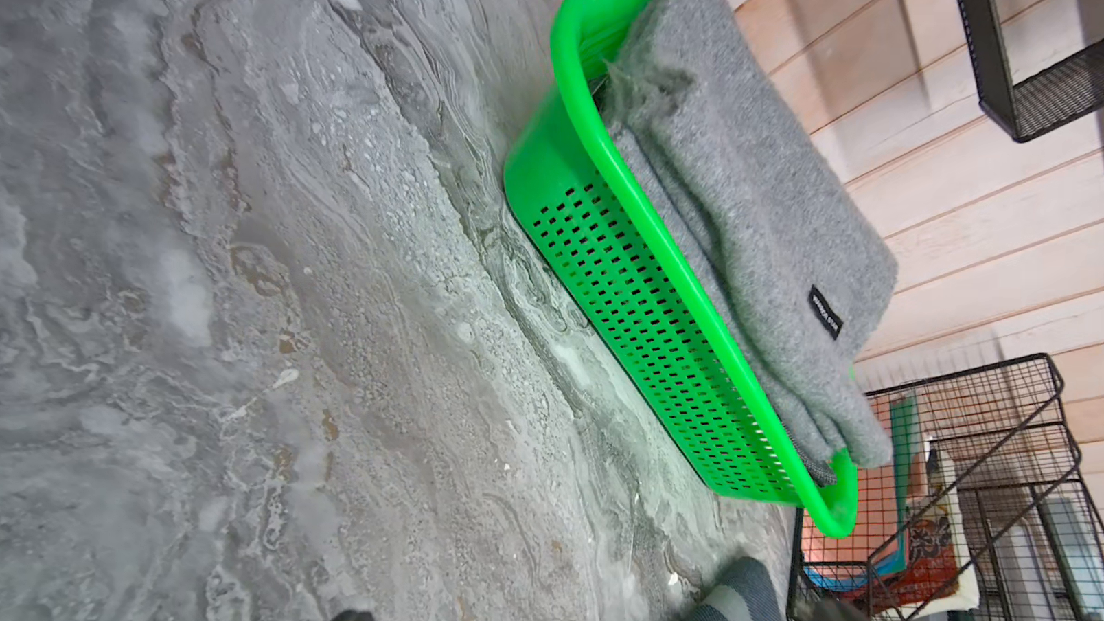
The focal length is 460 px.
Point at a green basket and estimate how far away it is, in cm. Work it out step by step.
Location: (584, 211)
Edges: (558, 12), (744, 498)
Size in the image = √((744 − 558)² + (498 − 12)²) = 520 px
Real size ≈ 31.1 cm
Depth = focal length × real size / size in the image = 460 × 31.1 / 520 = 27.5 cm
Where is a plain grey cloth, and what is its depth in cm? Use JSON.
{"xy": [698, 163], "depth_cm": 21.0}
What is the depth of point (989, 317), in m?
0.535
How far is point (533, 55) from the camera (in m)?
0.358
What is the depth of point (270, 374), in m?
0.174
